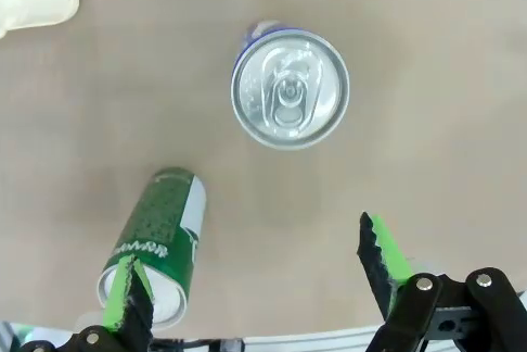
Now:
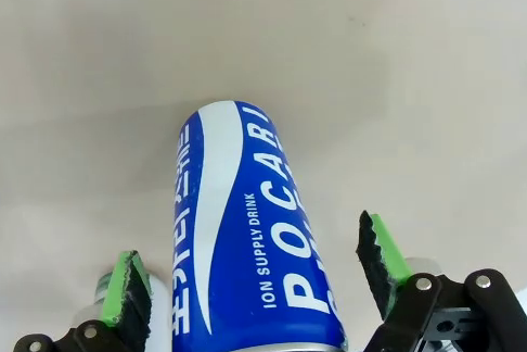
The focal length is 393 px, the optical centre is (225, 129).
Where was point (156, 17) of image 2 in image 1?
out of view
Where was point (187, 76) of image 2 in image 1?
[246, 4]
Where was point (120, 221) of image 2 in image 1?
[178, 117]
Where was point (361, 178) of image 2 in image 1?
[364, 106]
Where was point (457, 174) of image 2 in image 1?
[442, 120]
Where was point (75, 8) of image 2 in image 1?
out of view
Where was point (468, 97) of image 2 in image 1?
[444, 50]
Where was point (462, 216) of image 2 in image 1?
[452, 169]
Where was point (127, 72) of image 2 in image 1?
out of view
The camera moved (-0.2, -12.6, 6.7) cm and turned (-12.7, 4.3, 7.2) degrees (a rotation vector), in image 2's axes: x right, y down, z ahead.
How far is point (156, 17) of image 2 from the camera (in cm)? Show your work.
Same point in image 1: out of view, so can't triangulate
Estimated depth ~ 16.9 cm
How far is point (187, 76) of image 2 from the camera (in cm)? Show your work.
Same point in image 1: (246, 4)
Lens distortion: small
With the camera's turn undone = (246, 4) rotated by (12.7, -4.3, -7.2) degrees = (194, -101)
Disparity in y = -101 - 76 = -177 px
Pixels from centre = -101 - 129 = -230 px
Depth = (focal length * move down - pixels from centre * move ahead) / disparity = (393 * (-12.6) - (-230) * 6.7) / (-177) = (-4951.8 - (-1541)) / (-177) = -3410.8 / (-177) = 19.3 cm
